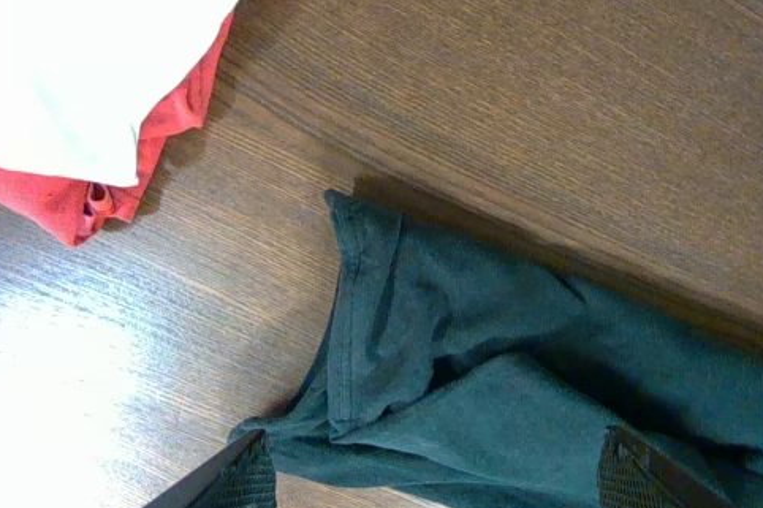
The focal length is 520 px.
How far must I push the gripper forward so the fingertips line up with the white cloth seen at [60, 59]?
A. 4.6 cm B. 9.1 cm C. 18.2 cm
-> C
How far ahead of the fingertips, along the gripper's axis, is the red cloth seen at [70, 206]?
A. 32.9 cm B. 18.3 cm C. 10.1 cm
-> B
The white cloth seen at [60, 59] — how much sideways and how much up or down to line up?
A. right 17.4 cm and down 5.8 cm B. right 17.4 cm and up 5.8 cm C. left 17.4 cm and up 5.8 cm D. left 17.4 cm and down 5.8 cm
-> C
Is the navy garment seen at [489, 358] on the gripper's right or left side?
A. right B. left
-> A
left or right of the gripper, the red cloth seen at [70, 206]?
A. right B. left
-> B
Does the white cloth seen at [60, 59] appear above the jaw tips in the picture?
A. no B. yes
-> B
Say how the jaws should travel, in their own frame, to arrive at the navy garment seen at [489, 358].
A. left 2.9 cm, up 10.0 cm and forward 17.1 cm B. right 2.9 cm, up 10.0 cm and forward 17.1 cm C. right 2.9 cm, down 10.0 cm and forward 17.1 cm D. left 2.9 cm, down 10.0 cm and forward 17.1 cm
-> C
